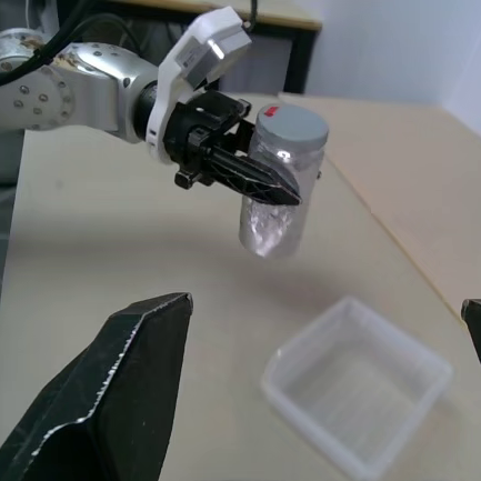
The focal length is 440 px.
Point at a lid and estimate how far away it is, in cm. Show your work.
Position in the image: (293, 127)
Edge pixels: (257, 115), (327, 138)
Size in the image = √((327 - 257)² + (138 - 115)²) = 74 px
Actual size ≈ 5.1 cm
Distance = focal length × actual size / size in the image = 440 × 5.1 / 74 = 30.3 cm
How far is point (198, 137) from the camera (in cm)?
30.3
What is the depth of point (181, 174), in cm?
33.3
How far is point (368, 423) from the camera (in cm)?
31.8
